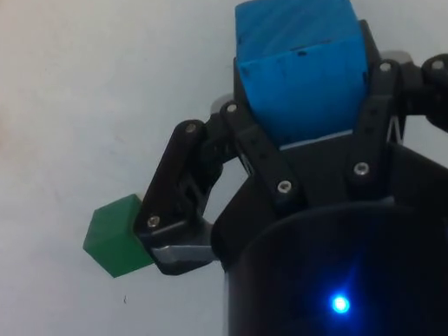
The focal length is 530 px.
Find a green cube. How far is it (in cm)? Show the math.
Position in the image: (116, 241)
Edge pixels: (105, 205), (129, 272)
Apparent size = √((129 - 105)² + (272 - 205)²) = 71 px
True size ≈ 6.8 cm
Depth = focal length × true size / apparent size = 530 × 6.8 / 71 = 50.8 cm
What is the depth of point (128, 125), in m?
0.47
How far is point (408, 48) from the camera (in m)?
0.42
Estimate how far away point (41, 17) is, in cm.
40.7
